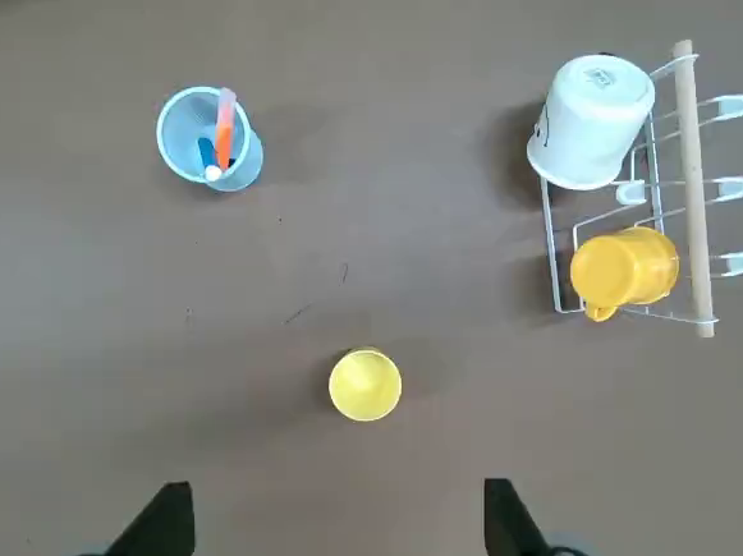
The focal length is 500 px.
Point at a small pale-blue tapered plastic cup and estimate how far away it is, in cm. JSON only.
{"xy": [187, 118], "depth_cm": 49.8}
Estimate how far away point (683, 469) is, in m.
0.615
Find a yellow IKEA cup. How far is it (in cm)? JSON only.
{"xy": [628, 267], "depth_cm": 42.7}
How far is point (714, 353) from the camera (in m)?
0.599
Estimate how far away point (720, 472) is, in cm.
61.6
